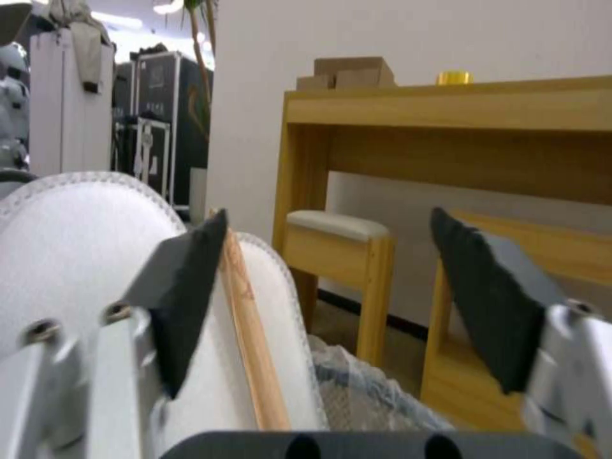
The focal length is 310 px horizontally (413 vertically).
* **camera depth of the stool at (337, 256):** 100.7 cm.
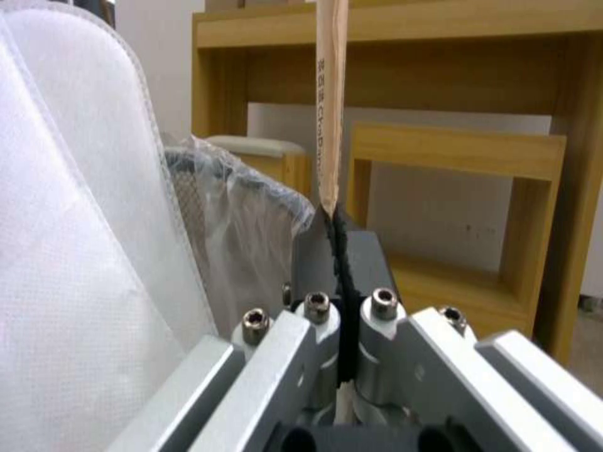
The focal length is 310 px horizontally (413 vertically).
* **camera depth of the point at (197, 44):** 121.0 cm.
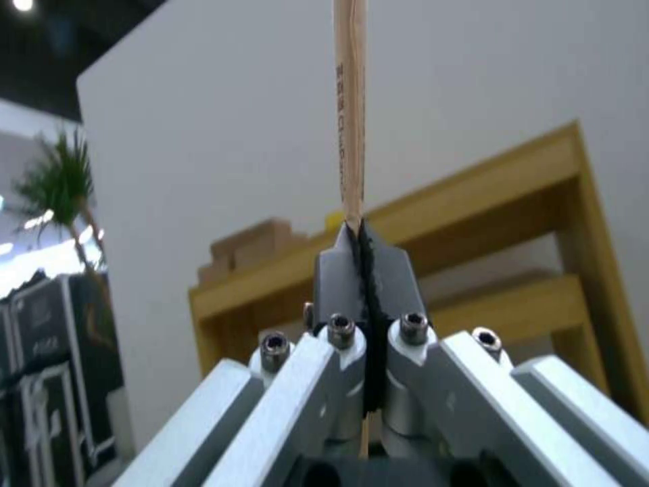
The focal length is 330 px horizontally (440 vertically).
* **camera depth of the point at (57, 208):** 221.0 cm.
